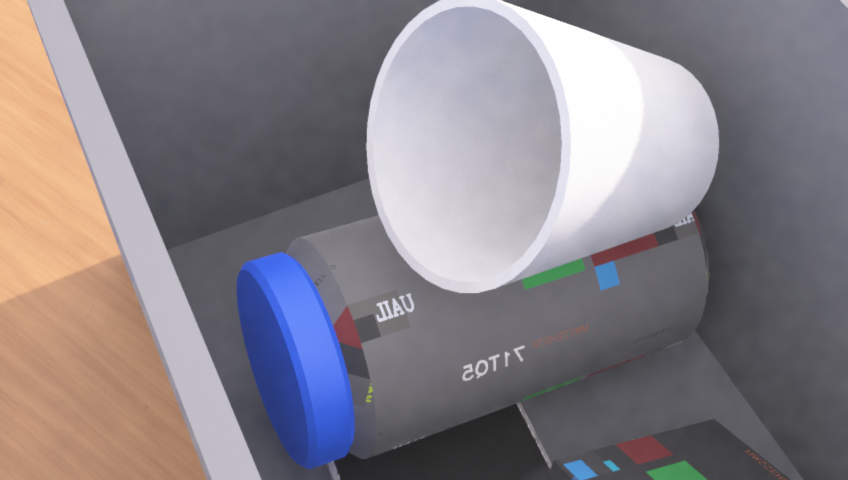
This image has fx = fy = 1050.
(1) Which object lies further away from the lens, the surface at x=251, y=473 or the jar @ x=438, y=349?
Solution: jar @ x=438, y=349
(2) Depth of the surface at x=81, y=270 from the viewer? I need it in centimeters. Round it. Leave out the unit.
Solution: 42
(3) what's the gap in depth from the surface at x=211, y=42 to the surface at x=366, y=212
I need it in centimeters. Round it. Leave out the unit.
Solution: 9
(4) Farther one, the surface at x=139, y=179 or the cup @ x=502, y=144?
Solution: surface at x=139, y=179
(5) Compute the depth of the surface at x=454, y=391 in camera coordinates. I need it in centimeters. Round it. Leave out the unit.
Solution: 32
